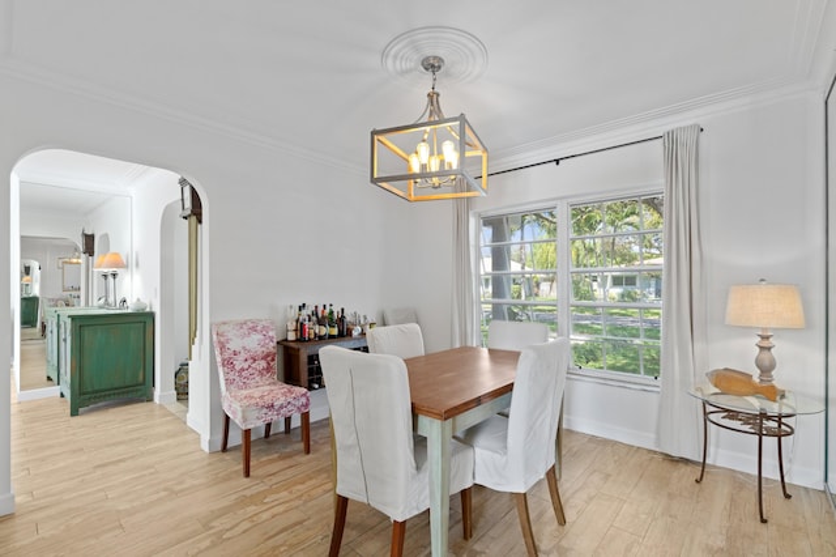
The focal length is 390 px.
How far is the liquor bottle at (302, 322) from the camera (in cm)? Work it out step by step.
Edges: (302, 303), (303, 341)
True size: about 35.2 cm
Apparent size = sqrt((303 - 302)^2 + (341 - 303)^2) = 38 px
Depth = focal length * true size / apparent size = 390 * 35.2 / 38 = 361.3 cm
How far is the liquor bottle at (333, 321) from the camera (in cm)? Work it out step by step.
Edges: (331, 303), (331, 338)
True size: about 34.3 cm
Apparent size = 338 - 303 = 35 px
Depth = focal length * true size / apparent size = 390 * 34.3 / 35 = 382.2 cm
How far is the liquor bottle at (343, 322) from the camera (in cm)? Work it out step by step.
Edges: (341, 307), (343, 336)
True size: about 29.6 cm
Apparent size = sqrt((343 - 341)^2 + (336 - 307)^2) = 29 px
Depth = focal length * true size / apparent size = 390 * 29.6 / 29 = 398.1 cm
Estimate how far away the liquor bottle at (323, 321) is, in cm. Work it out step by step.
Edges: (323, 304), (323, 339)
True size: about 32.9 cm
Apparent size = 339 - 304 = 35 px
Depth = focal length * true size / apparent size = 390 * 32.9 / 35 = 366.6 cm
